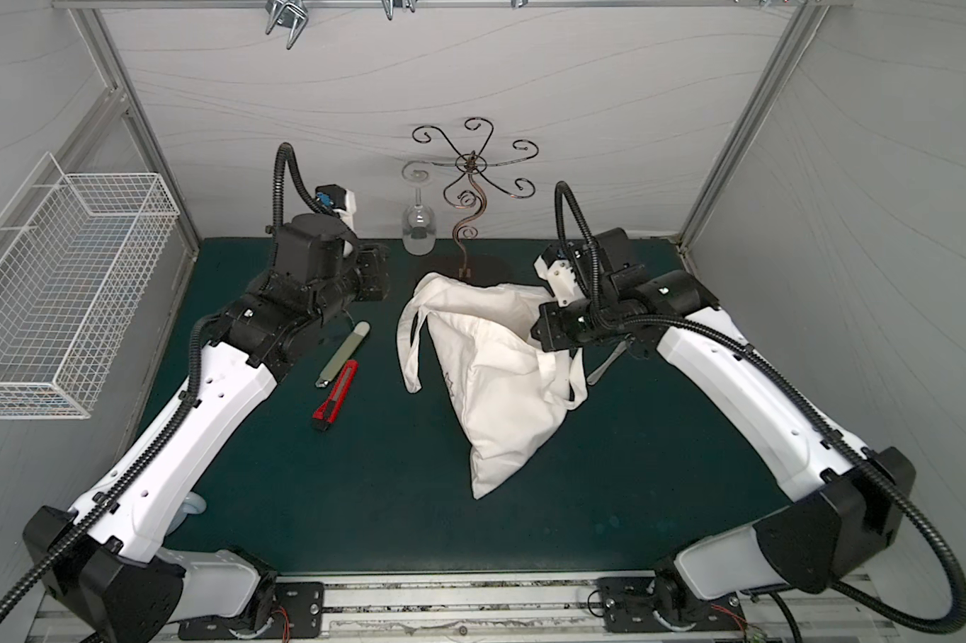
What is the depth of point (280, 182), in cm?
50.4
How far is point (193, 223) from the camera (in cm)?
121.2
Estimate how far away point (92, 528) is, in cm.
39.3
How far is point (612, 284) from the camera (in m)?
0.596
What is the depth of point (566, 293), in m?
0.719
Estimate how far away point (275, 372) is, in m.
0.481
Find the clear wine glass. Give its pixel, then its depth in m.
(416, 225), 0.967 m
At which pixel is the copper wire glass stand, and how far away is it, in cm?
(469, 185), 95.6 cm
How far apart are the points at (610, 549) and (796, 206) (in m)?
0.675
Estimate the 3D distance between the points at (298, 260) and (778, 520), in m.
0.494
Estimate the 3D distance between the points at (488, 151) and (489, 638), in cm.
77.5
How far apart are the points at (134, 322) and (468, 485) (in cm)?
56.6
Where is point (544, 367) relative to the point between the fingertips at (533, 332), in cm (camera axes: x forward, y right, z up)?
-7.6, -0.2, -4.2
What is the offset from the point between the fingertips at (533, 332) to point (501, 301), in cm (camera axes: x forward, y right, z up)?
7.1, -3.8, 4.6
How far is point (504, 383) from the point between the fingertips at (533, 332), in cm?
10.4
